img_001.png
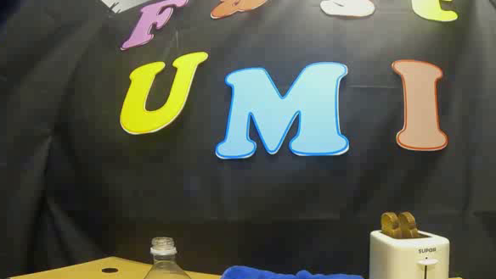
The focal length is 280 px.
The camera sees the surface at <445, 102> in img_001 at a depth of 63.6 centimeters.
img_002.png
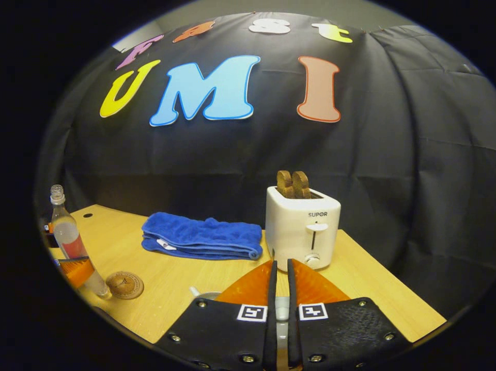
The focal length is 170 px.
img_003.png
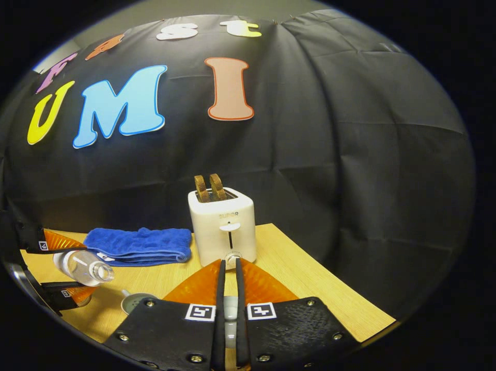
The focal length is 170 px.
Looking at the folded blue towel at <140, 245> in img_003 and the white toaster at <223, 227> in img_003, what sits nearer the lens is the white toaster.
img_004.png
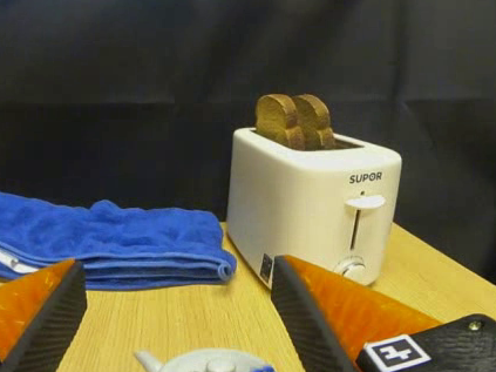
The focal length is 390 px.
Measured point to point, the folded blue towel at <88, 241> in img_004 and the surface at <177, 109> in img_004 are 23.2 centimeters apart.
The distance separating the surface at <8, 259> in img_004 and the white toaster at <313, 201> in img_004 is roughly 31.2 centimeters.
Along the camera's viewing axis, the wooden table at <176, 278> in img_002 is 25.1 centimeters out.
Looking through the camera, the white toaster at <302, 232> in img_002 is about 25.5 centimeters away.
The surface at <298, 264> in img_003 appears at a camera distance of 31.3 centimeters.
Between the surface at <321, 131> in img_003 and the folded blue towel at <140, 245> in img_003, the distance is 68.4 centimeters.
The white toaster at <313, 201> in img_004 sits 31.9 centimeters from the camera.
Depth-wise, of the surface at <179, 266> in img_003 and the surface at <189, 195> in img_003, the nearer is the surface at <179, 266> in img_003.
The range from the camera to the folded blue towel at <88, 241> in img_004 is 38.7 centimeters.
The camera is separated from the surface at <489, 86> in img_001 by 58.4 centimeters.
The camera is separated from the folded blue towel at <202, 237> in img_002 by 38.8 centimeters.
